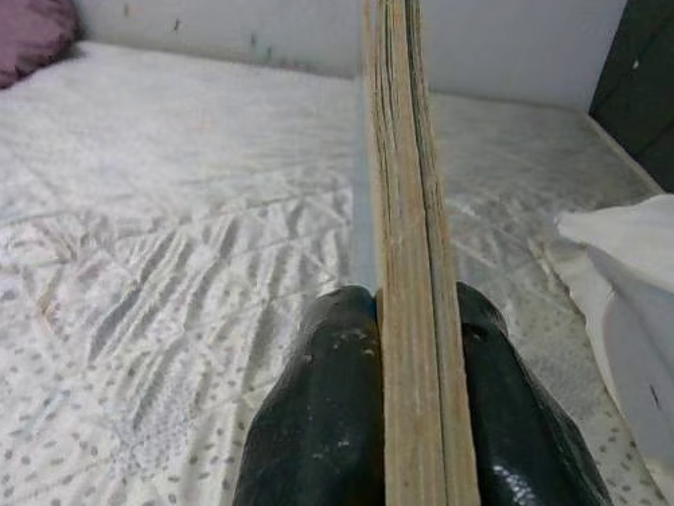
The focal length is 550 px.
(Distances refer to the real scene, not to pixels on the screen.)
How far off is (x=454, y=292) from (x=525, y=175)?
943 millimetres

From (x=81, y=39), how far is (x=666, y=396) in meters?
1.42

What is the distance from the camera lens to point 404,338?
0.211ft

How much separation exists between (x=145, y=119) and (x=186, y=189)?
273 millimetres

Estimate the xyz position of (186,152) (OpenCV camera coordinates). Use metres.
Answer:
(-0.233, -0.155, 0.871)

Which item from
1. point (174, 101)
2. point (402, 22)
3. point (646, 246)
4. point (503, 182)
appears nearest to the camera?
point (402, 22)

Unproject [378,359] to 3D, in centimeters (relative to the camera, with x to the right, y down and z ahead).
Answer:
(0.5, 1.3, 6.7)

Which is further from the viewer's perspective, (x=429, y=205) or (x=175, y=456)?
(x=175, y=456)

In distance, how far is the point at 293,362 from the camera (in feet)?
0.24

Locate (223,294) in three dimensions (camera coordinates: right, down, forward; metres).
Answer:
(-0.118, 0.044, 0.581)

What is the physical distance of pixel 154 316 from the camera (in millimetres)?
542

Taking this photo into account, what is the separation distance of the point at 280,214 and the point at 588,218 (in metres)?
0.38

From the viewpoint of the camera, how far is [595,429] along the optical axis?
1.573 ft

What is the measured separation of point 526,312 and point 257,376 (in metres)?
0.32

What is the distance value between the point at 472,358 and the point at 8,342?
0.53 m

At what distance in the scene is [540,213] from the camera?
2.720ft

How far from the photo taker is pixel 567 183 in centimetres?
93.6

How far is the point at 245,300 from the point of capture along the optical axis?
57.6 cm

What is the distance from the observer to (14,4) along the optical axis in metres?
1.20

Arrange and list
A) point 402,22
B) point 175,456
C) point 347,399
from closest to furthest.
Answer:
point 347,399 → point 402,22 → point 175,456

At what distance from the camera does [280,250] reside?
664mm

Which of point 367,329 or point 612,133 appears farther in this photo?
point 612,133

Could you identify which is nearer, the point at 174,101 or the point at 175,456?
the point at 175,456
